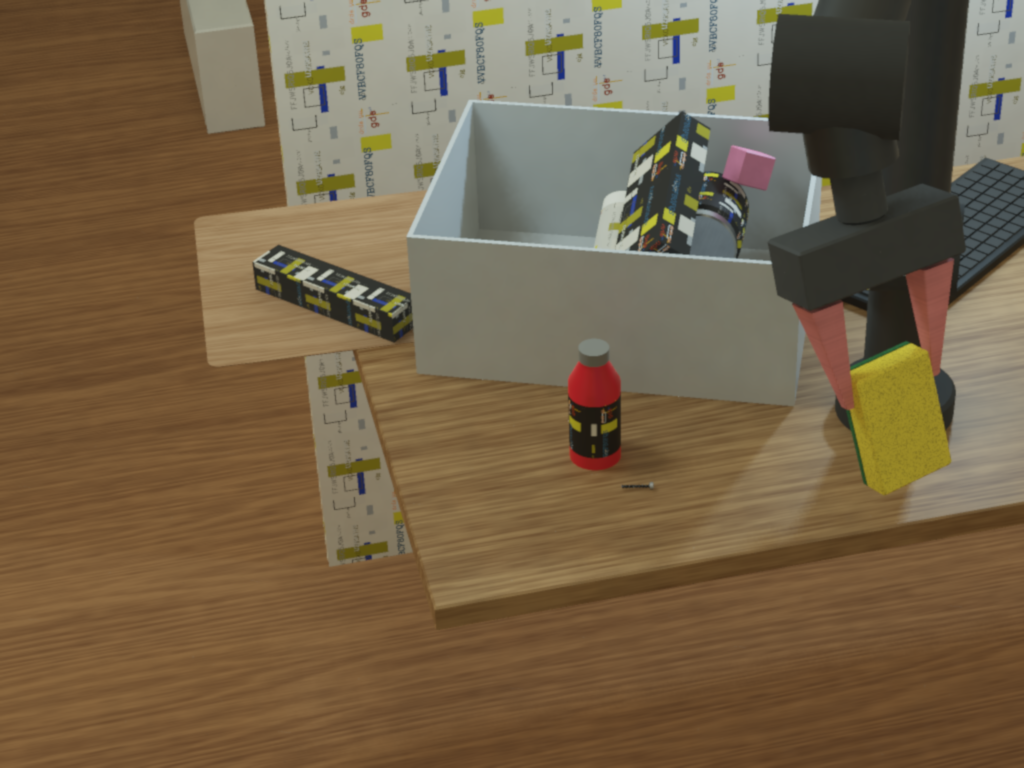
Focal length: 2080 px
The z-distance from the camera to the spot at pixel [433, 317] is 7 ft.
From the lens, the block @ [749, 168] is about 7 ft away.
Between the spot at pixel [470, 723] and the spot at pixel [433, 317], the distance is 3 ft.
The bottle @ [594, 408] has a depth from the camera of 7 ft.
The actual distance between the spot at pixel [959, 446] and the box @ [334, 292] is close to 2 ft.
